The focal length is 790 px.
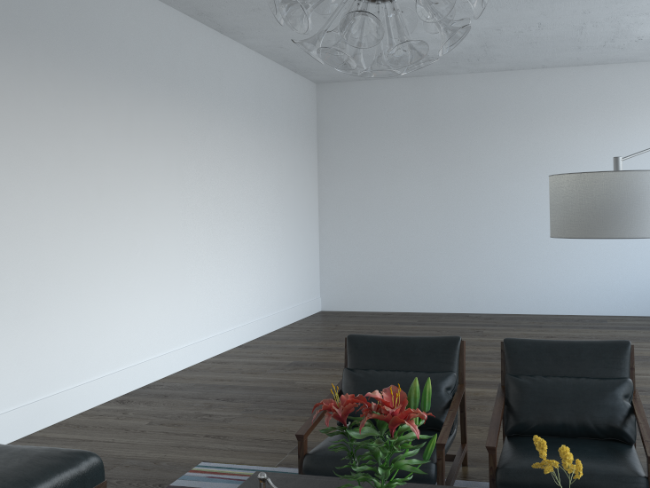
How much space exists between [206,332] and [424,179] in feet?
14.3

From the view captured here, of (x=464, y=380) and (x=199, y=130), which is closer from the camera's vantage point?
(x=464, y=380)

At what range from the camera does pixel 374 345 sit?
4.28m

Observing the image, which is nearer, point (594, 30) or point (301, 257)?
point (594, 30)

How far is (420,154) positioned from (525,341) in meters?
6.85

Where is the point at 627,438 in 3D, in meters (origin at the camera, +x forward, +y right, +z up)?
(3.66, 1.39, -0.90)

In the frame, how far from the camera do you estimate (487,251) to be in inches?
414

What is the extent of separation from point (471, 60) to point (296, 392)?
5.29 m

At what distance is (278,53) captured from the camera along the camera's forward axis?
29.5 feet

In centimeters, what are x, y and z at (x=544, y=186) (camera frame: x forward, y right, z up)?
(1027, 287, 75)

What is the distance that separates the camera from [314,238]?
11.0m

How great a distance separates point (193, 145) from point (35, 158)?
7.72 ft

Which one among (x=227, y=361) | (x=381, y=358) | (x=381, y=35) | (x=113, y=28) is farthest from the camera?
(x=227, y=361)

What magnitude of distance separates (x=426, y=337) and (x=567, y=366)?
28.8 inches

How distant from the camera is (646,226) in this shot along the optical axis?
2.31 metres

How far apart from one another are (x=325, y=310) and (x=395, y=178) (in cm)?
211

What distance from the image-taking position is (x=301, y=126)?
10.4 metres

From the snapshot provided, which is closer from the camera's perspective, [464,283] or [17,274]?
[17,274]

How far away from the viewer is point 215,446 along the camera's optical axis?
4703mm

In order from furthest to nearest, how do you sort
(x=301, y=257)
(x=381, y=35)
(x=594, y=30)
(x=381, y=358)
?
1. (x=301, y=257)
2. (x=594, y=30)
3. (x=381, y=358)
4. (x=381, y=35)

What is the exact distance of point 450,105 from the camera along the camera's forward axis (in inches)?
416

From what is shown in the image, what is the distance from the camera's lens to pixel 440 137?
34.8ft

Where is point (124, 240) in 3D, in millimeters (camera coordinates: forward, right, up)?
(6156, -1564, 33)
